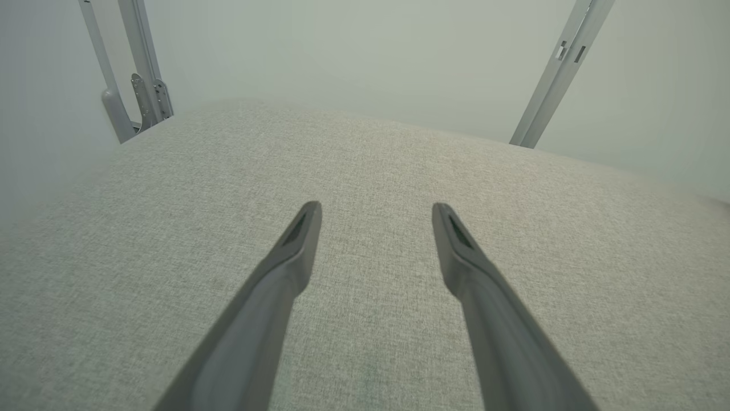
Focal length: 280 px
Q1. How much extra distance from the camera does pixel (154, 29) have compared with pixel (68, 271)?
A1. 51.5 cm

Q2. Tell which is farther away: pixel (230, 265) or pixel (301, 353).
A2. pixel (230, 265)

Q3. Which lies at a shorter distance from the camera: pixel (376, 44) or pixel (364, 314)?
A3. pixel (364, 314)

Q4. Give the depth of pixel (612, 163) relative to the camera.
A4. 72.7 cm

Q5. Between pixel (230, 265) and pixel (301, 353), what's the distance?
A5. 7.8 cm

